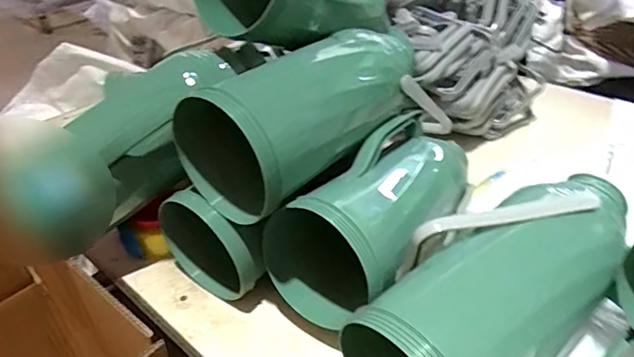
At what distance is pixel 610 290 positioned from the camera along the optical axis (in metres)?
0.478

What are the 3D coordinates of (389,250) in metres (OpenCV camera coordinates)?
(0.084, 0.083, 0.553)

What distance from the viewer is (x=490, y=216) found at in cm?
48.2

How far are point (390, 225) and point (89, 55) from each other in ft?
3.297

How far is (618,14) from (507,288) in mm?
978

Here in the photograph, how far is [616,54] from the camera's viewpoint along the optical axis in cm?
117.8

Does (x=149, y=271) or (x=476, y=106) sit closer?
(x=149, y=271)

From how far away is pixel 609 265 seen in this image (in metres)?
0.450

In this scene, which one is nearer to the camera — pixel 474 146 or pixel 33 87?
pixel 474 146

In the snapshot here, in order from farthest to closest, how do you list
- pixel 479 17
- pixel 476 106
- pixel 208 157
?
pixel 479 17 → pixel 476 106 → pixel 208 157

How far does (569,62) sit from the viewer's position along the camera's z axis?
124.7 centimetres

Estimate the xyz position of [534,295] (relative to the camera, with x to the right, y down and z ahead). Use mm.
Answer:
(196, 106, 431)

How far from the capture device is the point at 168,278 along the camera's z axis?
2.267 feet

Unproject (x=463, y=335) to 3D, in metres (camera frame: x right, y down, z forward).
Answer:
(0.127, 0.136, 0.416)

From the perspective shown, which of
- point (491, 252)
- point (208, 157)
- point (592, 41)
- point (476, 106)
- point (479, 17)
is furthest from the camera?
point (592, 41)

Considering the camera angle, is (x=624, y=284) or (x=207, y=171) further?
(x=207, y=171)

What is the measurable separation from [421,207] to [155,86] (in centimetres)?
40.8

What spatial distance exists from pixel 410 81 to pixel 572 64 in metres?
0.835

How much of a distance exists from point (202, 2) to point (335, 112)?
0.262 metres

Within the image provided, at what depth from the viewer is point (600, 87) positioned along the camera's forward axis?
1195mm

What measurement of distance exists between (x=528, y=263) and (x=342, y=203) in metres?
0.208

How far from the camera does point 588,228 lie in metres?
0.468

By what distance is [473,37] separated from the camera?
86.0cm
